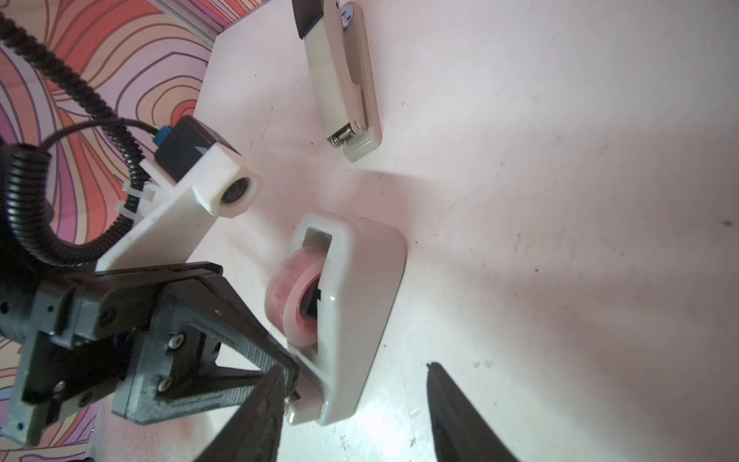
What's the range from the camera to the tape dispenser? 145 mm
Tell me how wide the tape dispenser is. 74 mm
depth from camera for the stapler 184 mm
